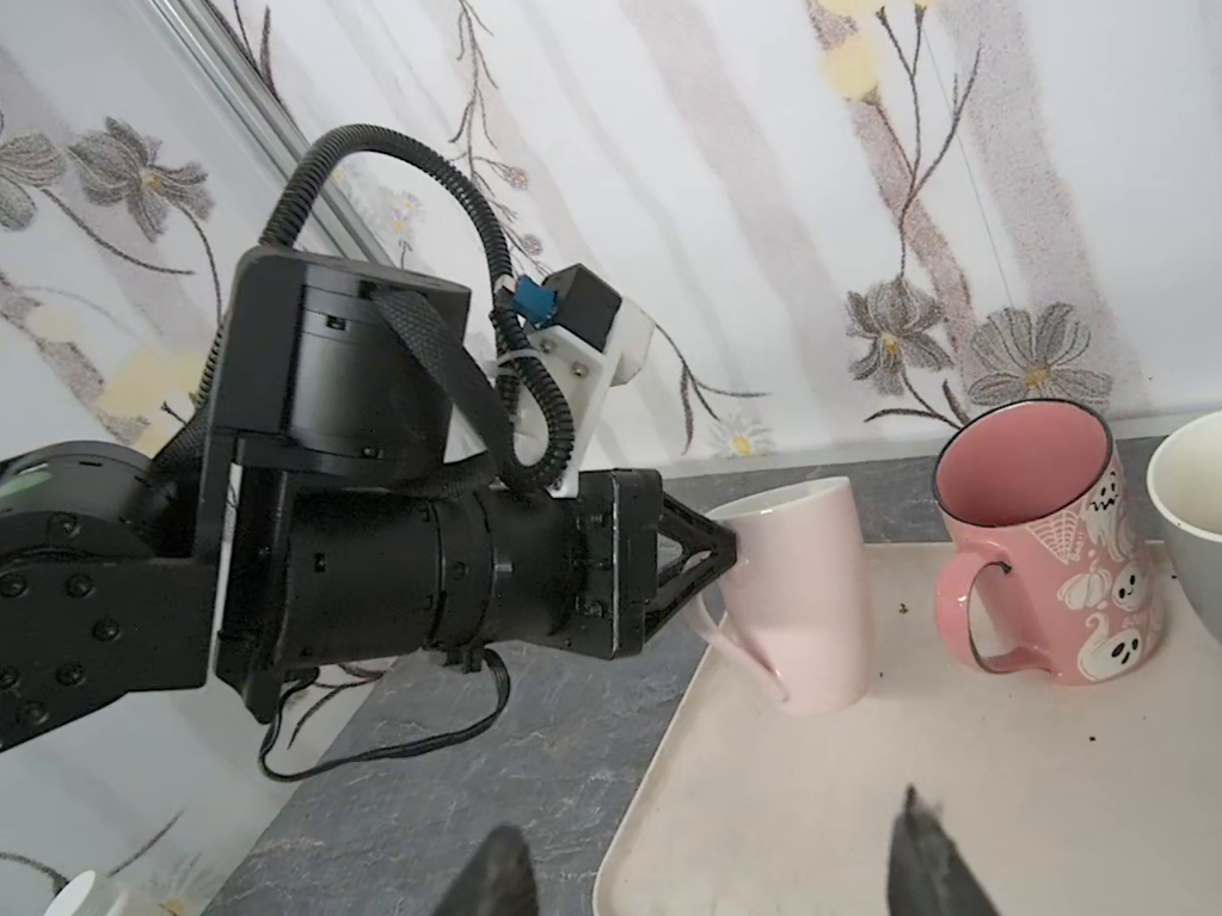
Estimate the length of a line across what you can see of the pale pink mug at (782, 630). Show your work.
Actual span ≈ 11.4 cm
Edge pixels: (761, 493), (795, 714)
Span in pixels = √((795 − 761)² + (714 − 493)²) = 224 px
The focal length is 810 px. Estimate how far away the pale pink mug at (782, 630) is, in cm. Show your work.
Distance from the camera = focal length × actual span ÷ span in pixels = 810 × 11.4 ÷ 224 = 41.2 cm
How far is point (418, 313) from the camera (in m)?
0.257
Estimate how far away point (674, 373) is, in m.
0.777
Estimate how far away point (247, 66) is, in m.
0.757
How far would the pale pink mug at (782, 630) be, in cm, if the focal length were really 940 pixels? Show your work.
Distance from the camera = focal length × actual span ÷ span in pixels = 940 × 11.4 ÷ 224 = 47.8 cm
